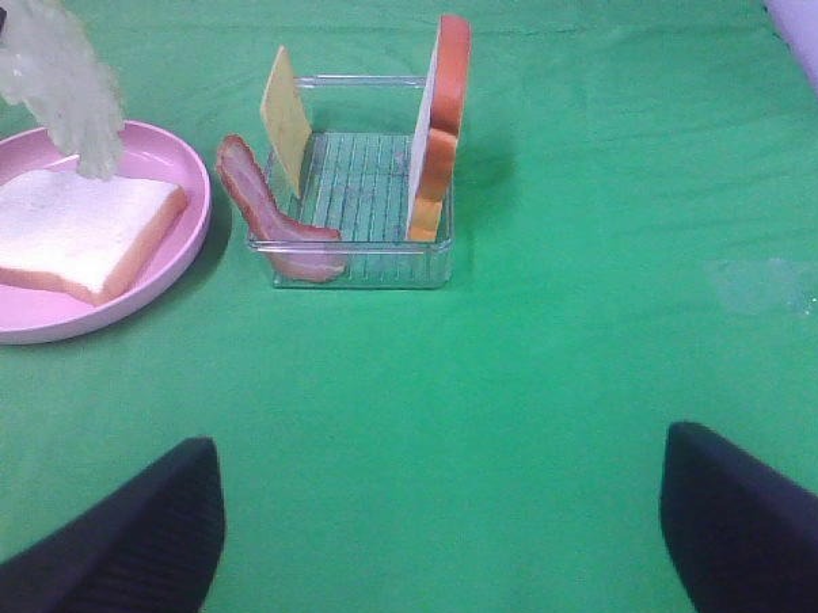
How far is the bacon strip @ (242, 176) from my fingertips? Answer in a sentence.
Measured at the fingertips, my distance to the bacon strip @ (242, 176) is 346 mm.
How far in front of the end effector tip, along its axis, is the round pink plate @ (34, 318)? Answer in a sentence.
Along where the gripper points, the separation between its tips and the round pink plate is 307 mm.
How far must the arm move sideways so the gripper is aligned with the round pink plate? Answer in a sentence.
Relative to the jaws, the side-to-side position of the round pink plate is 248 mm to the left.
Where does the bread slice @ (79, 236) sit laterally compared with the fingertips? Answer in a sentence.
The left/right displacement of the bread slice @ (79, 236) relative to the tool tip is 229 mm to the left.
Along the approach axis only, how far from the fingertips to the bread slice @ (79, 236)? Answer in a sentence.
The forward offset of the bread slice @ (79, 236) from the gripper's fingertips along the gripper's axis is 345 mm.
